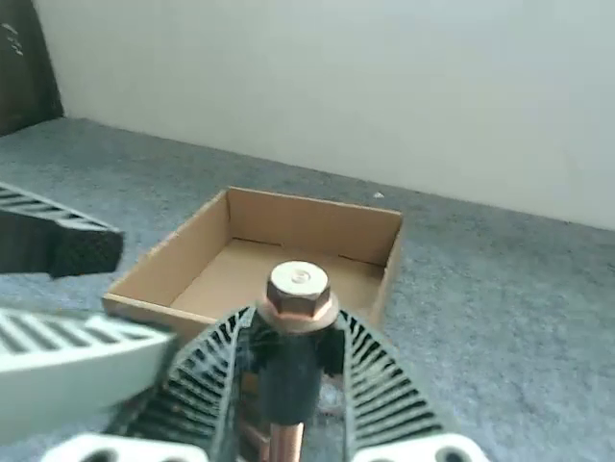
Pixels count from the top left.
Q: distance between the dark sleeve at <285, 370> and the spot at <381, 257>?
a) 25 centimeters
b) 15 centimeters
a
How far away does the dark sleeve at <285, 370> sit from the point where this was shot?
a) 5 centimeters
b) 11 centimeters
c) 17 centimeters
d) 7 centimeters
b
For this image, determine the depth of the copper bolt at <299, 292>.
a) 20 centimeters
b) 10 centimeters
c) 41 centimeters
b
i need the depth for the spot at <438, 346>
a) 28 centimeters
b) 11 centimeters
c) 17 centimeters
a
